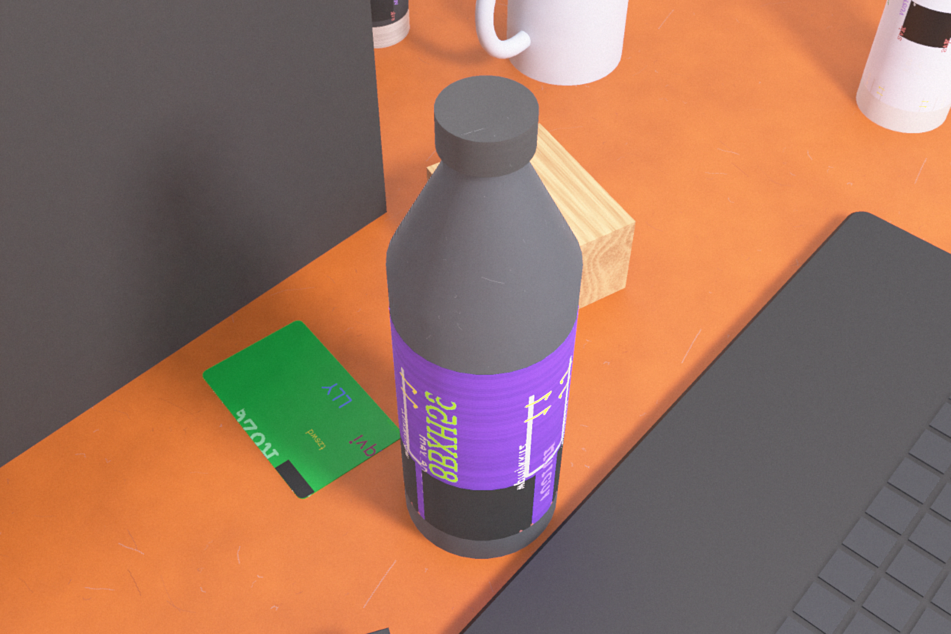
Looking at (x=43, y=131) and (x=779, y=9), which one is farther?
(x=779, y=9)

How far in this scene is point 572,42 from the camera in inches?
24.78

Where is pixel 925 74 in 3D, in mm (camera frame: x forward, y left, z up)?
(595, -240, 130)

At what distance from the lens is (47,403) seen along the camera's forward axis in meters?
0.48

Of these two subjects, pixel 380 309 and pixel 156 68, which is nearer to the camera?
pixel 156 68

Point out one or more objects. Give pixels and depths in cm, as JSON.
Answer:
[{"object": "bottle", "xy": [483, 327], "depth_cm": 34.3}]

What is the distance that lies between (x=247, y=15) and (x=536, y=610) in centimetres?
25.7

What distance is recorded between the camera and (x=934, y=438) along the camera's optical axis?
1.560ft

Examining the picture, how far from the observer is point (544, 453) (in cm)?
41.1

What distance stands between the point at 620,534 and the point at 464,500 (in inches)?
2.75

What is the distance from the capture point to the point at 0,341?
44.0 centimetres

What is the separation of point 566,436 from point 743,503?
0.08 meters

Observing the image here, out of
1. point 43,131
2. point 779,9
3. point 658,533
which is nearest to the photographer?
point 43,131

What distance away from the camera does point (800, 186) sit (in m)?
0.60

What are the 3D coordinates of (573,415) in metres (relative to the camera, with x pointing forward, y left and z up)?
(0.498, -0.044, -0.044)

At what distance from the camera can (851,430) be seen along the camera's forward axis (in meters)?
0.48

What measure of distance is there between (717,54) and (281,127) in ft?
1.00

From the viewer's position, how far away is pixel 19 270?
16.84 inches
